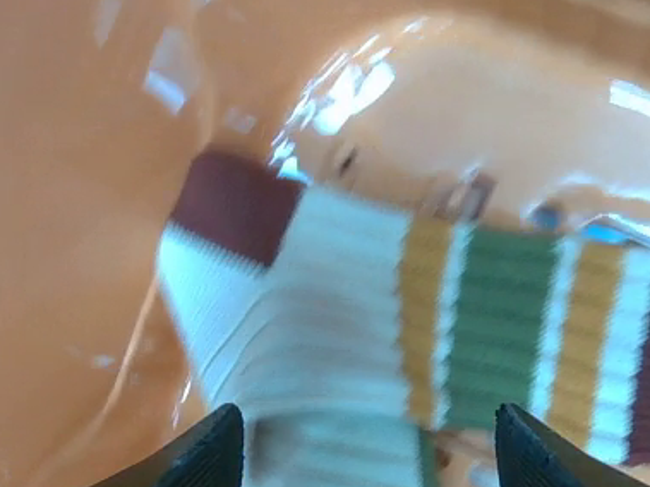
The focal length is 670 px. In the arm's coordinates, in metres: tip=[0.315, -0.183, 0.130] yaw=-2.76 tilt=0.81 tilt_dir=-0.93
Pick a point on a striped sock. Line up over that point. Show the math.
Striped sock: pixel (361, 324)
Spot straight below the gripper: (432, 378)
Gap right in the picture ≈ -0.023 m
Gap up in the picture ≈ 0.019 m
Picture right, in the arm's axes = (cos(yaw), sin(yaw)) = (cos(-2.76), sin(-2.76)) = (-0.928, -0.372)
Picture up, in the arm's axes = (-sin(yaw), cos(yaw)) = (0.372, -0.928)
Move = gap right × picture right + gap up × picture up = -0.023 × (-0.928, -0.372) + 0.019 × (0.372, -0.928) = (0.028, -0.009) m
New position = tip + move = (0.315, -0.183) + (0.028, -0.009) = (0.343, -0.192) m
Distance to move = √(0.028² + (-0.009)²) = 0.029 m
Lined up to begin with (within 0.02 m)? 0.029 ≥ 0.02, so no
